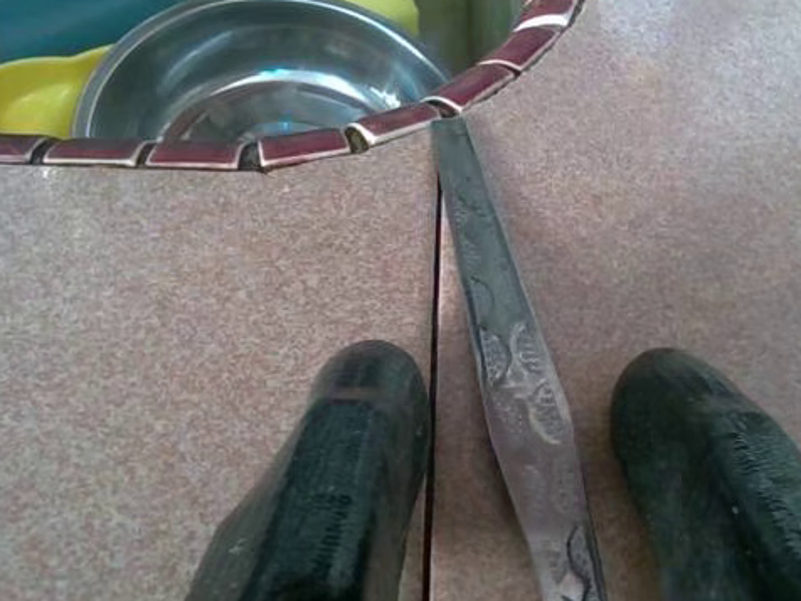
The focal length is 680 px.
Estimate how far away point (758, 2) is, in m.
0.171
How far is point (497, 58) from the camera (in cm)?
15.4
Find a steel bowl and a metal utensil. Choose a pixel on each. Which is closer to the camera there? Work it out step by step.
Steel bowl: at (239, 64), depth ≈ 27.2 cm
Metal utensil: at (527, 413), depth ≈ 10.2 cm
Depths: 10.2 < 27.2
Closer to the camera: metal utensil
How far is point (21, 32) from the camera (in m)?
0.295
